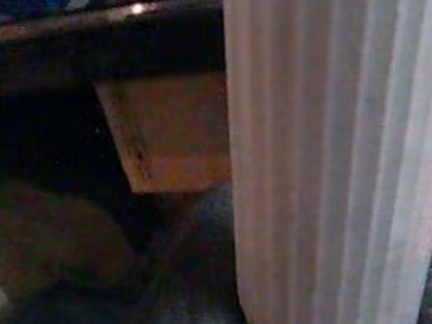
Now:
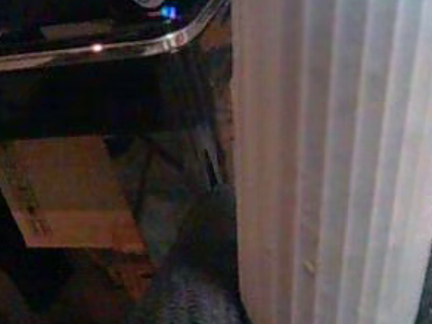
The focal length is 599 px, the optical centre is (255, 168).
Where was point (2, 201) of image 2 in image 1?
[112, 149]
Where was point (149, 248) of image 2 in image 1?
hidden
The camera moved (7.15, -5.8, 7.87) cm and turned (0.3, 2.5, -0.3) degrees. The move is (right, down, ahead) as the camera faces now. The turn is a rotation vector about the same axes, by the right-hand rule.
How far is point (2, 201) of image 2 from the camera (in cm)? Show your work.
In image 1: (112, 149)
Lens distortion: small
Corrected for the turn = (112, 149) rotated by (-0.3, -2.5, 0.3) degrees = (84, 151)
Disparity in x = 84 - 2 = 82 px
Pixels from centre = 84 - 255 = -171 px
Depth = (focal length × move right - pixels from centre × move ahead) / disparity = (599 × 7.15 - (-171) × 7.87) / 82 = (4282.85 - (-1345.77)) / 82 = 5628.62 / 82 = 68.6 cm
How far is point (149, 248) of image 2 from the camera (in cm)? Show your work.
In image 1: hidden, so can't triangulate
Depth by eye ≈ 50.4 cm
